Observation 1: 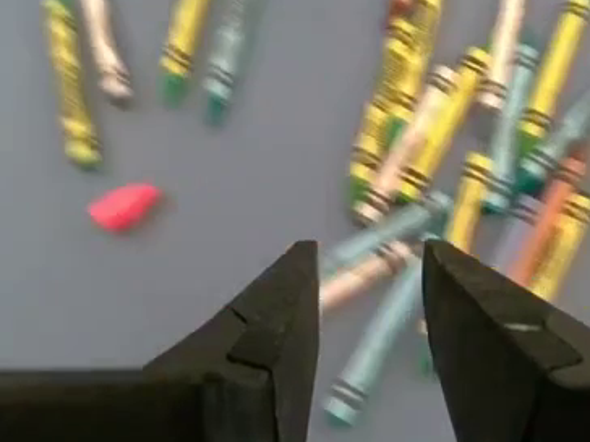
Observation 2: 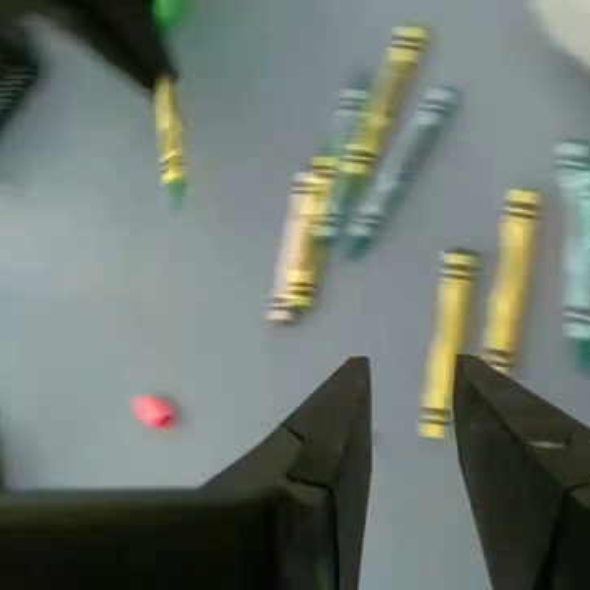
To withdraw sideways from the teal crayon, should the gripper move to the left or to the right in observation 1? Left
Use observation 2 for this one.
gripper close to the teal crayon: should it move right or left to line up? Right
